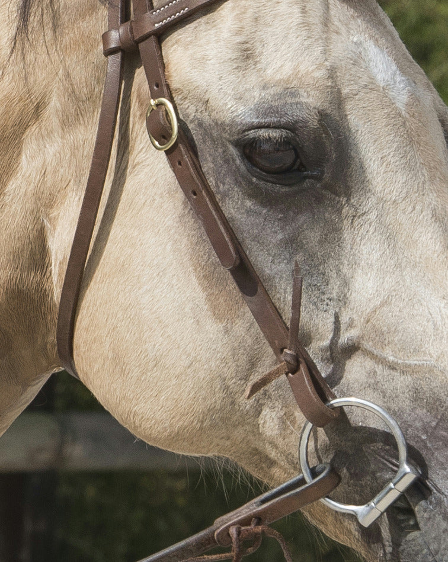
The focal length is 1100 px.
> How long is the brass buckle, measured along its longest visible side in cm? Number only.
4
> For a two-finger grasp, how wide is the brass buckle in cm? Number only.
2
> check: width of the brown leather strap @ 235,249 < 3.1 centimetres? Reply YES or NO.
YES
